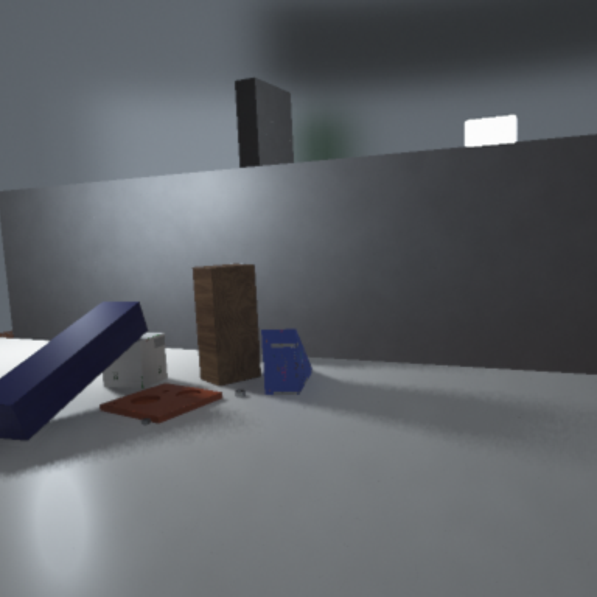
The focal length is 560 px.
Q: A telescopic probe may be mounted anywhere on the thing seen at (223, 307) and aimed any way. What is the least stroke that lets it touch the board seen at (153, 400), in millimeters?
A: about 39 mm
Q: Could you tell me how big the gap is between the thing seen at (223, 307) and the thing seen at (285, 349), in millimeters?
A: about 27 mm
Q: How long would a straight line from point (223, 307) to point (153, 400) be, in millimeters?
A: about 159 mm
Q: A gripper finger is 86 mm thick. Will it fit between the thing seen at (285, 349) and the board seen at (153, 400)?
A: no
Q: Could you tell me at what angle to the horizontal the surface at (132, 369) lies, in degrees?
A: about 90°
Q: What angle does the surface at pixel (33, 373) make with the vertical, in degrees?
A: about 71°
